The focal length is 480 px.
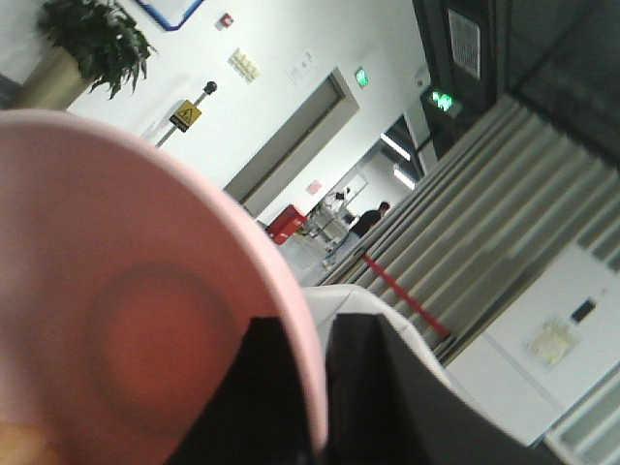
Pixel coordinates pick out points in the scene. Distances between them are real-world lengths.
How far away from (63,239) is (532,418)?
2.863m

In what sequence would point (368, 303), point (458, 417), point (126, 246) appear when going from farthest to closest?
point (368, 303), point (126, 246), point (458, 417)

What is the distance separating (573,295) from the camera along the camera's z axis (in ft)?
8.529

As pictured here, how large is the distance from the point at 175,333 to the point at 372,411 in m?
0.085

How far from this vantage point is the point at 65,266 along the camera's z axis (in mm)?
147

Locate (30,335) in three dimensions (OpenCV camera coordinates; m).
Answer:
(-0.086, 0.035, 0.149)

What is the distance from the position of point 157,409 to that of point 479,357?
2.843 m

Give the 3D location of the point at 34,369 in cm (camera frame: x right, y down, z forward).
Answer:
(-8.5, 4.6, 15.0)

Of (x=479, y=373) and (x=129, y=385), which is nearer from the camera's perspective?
(x=129, y=385)

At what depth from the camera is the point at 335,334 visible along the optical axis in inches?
4.14

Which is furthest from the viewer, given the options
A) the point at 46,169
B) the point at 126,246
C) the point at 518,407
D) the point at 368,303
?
the point at 518,407

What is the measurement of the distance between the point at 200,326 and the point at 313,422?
0.077 meters

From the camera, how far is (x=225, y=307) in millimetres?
145

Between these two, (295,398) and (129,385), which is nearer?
(295,398)

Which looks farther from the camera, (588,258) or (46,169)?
(588,258)

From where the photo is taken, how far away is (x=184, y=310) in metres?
0.150

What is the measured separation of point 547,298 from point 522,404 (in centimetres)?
58.2

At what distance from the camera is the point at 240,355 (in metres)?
0.096

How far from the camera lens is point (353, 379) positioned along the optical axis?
93mm

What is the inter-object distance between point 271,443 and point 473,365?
290.4 cm

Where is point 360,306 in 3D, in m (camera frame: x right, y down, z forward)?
(0.128, 0.205, 1.147)

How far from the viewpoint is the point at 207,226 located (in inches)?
5.11

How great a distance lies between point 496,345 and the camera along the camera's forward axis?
8.833 feet
